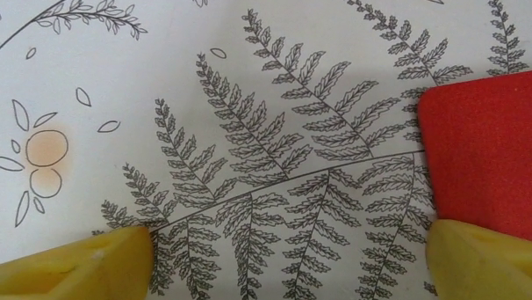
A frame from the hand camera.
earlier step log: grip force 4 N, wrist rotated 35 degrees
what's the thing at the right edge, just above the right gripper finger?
a flat red object with a rounded corner
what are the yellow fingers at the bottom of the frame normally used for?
gripping and picking up objects
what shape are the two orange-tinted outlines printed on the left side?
They are roundish, close to circles.
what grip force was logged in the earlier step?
4 N
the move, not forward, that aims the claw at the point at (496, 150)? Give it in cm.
right 5.7 and up 2.2
